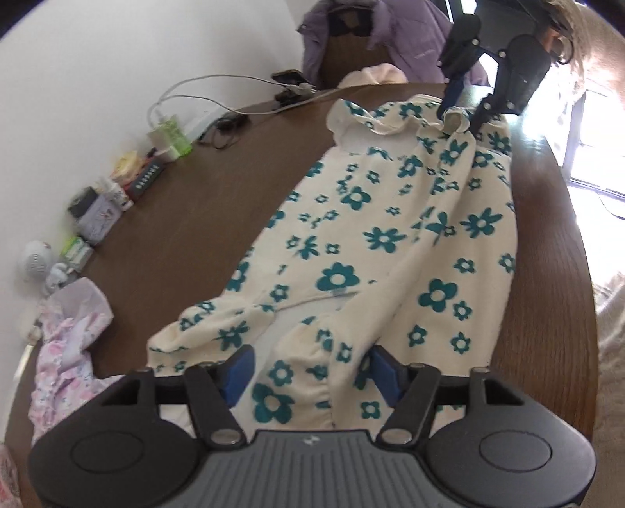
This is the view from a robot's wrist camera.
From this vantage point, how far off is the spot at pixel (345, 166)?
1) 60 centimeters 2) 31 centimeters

2

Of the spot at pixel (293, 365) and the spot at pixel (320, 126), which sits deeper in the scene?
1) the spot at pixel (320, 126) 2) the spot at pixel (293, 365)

1

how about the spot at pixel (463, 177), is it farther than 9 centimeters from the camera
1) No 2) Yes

2

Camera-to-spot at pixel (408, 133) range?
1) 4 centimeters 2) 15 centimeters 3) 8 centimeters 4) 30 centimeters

4

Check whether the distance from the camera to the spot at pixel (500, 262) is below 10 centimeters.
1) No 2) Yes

1

